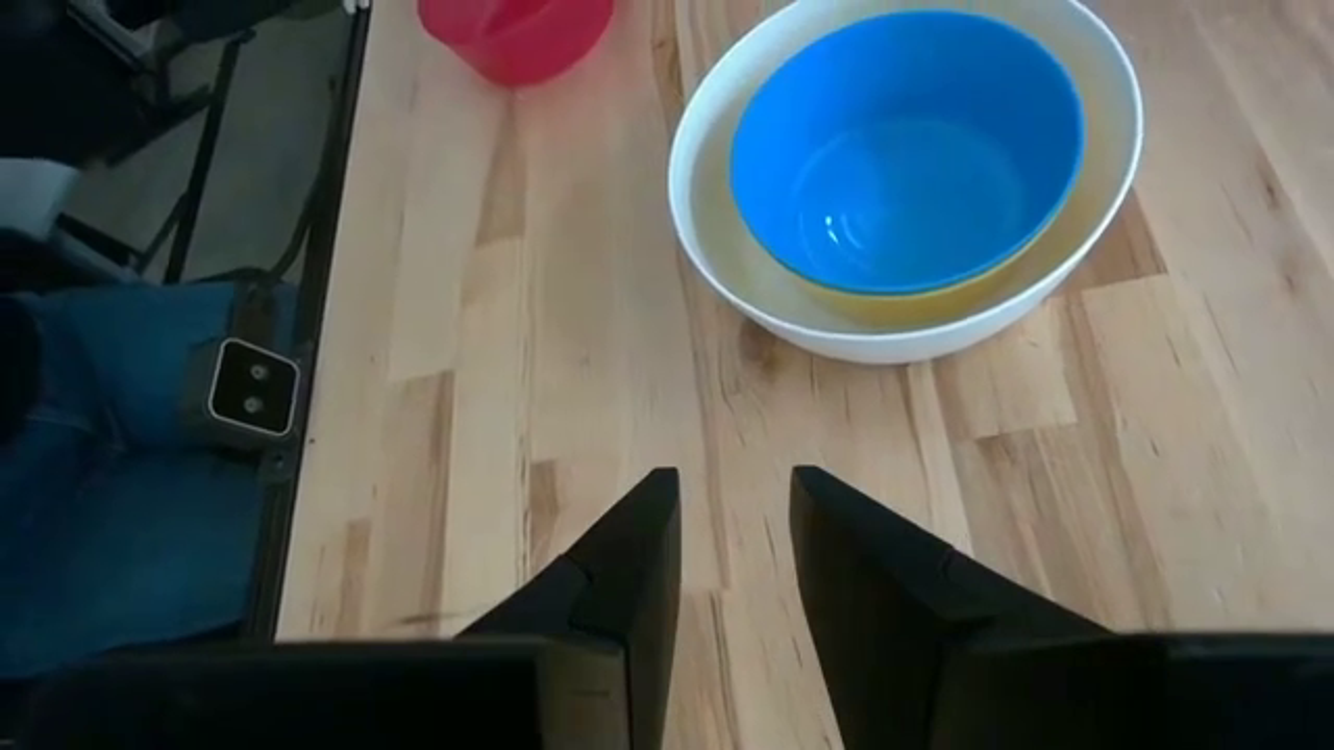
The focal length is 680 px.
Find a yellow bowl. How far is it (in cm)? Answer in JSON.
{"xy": [776, 265], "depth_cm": 24.6}
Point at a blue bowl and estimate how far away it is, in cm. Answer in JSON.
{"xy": [907, 144], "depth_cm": 27.8}
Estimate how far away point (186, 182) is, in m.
2.178
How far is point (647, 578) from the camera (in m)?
0.068
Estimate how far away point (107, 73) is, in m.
2.310
